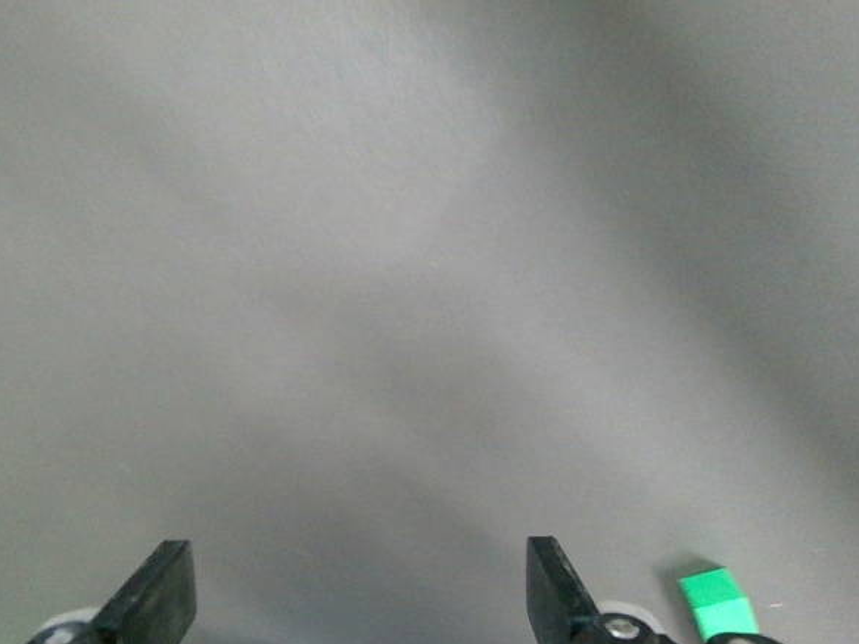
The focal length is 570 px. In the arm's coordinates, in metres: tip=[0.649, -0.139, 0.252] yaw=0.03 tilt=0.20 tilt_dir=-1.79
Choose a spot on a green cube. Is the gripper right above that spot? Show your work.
Green cube: pixel (722, 607)
Spot straight below the gripper: (400, 348)
Error right in the image ~ 0.250 m
Error up in the image ~ -0.209 m
Image right, in the arm's axes = (cos(yaw), sin(yaw)) = (cos(0.03), sin(0.03)) = (1.000, 0.030)
Image up, in the arm's axes = (-sin(yaw), cos(yaw)) = (-0.030, 1.000)
Move = error right * image right + error up * image up = 0.250 * (1.000, 0.030) + (-0.209) * (-0.030, 1.000) = (0.256, -0.201) m
Target = tip + move = (0.649, -0.139) + (0.256, -0.201) = (0.905, -0.340) m
Length of the move = sqrt(0.256**2 + (-0.201)**2) = 0.325 m
Lined up (within 0.02 m)? 0.325 >= 0.02, so no
